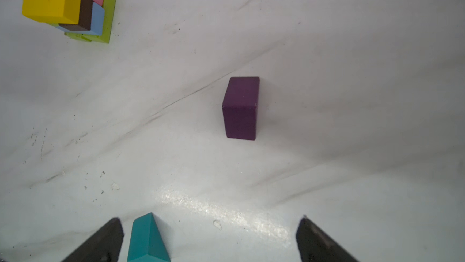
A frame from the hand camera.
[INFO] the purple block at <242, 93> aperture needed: 3 cm
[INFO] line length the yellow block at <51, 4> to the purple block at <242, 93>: 20 cm
